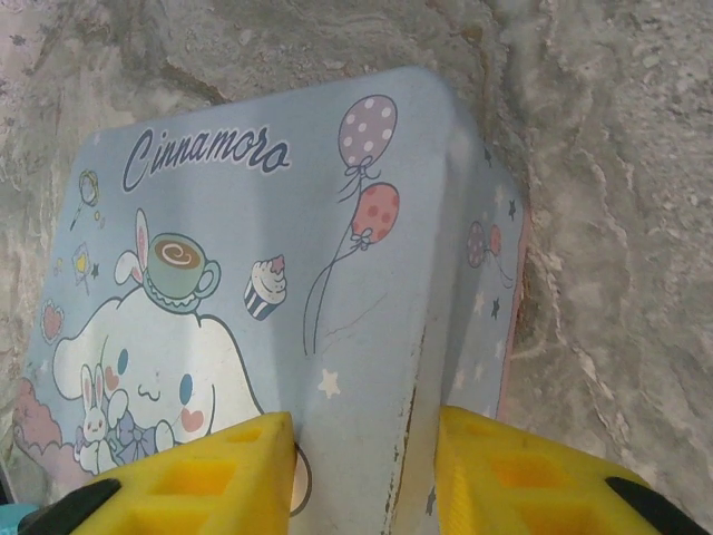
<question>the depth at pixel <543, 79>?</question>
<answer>About 153 millimeters.</answer>
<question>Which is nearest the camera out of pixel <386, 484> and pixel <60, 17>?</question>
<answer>Pixel <386, 484>.</answer>
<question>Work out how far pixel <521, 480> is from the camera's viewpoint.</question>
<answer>About 72 millimeters.</answer>
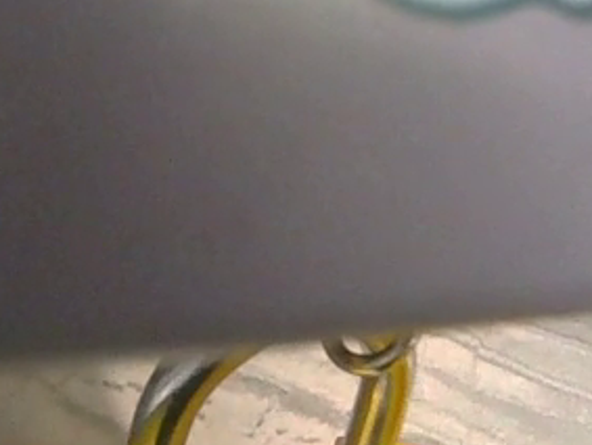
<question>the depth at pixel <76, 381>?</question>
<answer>About 94 millimeters.</answer>
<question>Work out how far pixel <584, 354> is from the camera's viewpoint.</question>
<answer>About 139 millimeters.</answer>
